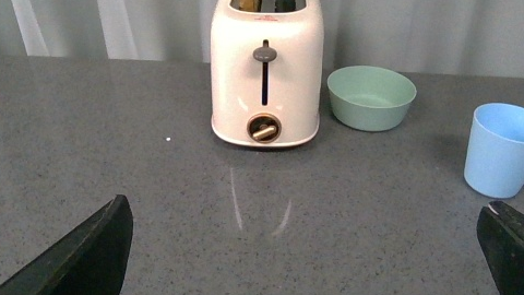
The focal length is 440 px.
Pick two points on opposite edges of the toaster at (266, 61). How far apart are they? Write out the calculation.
Physical size ≈ 12.2 cm
Edges: (211, 61), (321, 61)
Size in pixels = 321 − 211 = 110 px
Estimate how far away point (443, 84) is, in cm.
71.3
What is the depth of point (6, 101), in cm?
64.8
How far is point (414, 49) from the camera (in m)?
0.727
